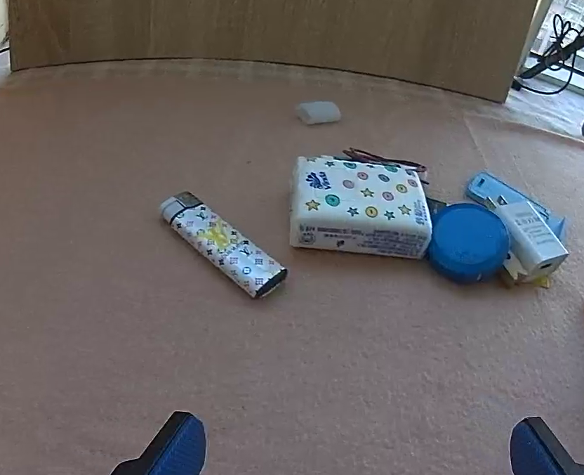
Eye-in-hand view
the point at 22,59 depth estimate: 38.7 centimetres.
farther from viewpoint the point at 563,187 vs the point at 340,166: The point at 563,187.
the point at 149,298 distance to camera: 20.7 centimetres.
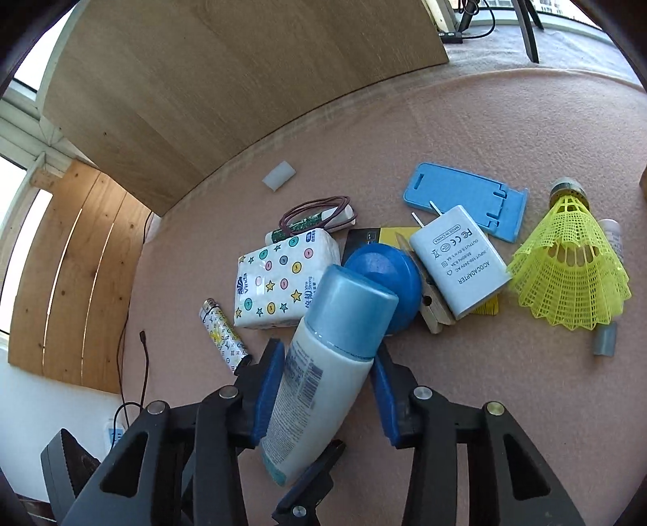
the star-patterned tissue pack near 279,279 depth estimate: 15.0 centimetres.
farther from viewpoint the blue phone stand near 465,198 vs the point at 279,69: The point at 279,69.
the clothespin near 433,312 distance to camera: 11.4 centimetres.
